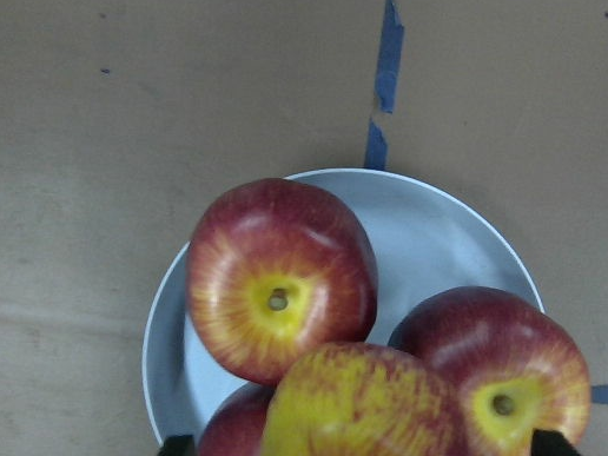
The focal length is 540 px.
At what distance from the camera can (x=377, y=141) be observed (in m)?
0.249

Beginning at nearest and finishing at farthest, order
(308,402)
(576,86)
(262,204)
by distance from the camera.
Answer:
(308,402)
(262,204)
(576,86)

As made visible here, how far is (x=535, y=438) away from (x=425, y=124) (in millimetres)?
149

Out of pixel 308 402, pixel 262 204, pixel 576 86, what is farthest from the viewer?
pixel 576 86

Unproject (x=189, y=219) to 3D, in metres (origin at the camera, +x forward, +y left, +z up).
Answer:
(0.257, 0.054, 0.004)

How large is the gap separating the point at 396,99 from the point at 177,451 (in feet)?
0.577

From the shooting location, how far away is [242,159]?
0.253 m

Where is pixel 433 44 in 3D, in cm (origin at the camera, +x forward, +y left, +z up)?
(24.4, -5.8, 8.2)

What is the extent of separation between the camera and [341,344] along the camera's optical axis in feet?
0.527

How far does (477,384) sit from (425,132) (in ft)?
0.377

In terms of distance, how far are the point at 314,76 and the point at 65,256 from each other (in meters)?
0.144

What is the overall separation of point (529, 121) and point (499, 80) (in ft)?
0.077

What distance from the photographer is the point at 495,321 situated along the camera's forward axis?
0.637 ft

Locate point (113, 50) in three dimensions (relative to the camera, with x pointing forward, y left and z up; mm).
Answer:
(251, 86, 80)

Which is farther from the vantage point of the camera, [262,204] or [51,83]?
[51,83]

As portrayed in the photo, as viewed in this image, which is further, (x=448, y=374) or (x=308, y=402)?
(x=448, y=374)

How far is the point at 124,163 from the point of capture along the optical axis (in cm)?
25.6

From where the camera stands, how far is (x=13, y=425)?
10.64 inches

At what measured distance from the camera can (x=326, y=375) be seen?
0.482 feet

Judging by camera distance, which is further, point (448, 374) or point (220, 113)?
point (220, 113)

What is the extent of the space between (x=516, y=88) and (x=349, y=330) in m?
0.138

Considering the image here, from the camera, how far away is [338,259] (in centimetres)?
18.5

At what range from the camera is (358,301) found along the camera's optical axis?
0.188 meters
